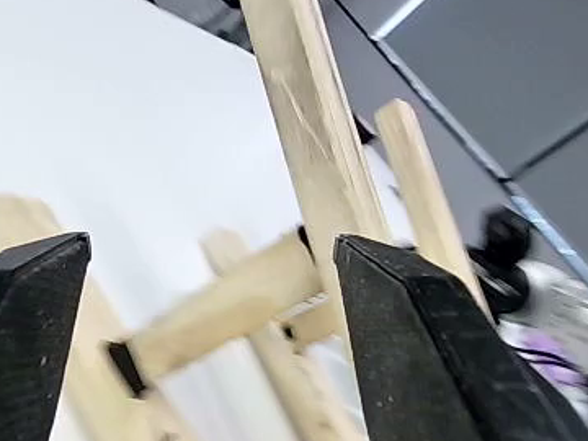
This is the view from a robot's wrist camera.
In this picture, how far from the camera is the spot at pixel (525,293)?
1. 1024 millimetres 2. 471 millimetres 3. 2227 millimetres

2.

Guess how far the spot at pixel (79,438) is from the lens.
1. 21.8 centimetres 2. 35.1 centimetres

1.

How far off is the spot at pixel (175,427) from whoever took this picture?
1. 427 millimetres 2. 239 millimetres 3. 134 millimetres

2.

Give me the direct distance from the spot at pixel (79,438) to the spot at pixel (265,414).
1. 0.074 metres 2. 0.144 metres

2.

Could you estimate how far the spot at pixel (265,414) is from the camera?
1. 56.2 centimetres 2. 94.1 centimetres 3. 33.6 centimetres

3.

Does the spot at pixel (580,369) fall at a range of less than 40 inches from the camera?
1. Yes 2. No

1.

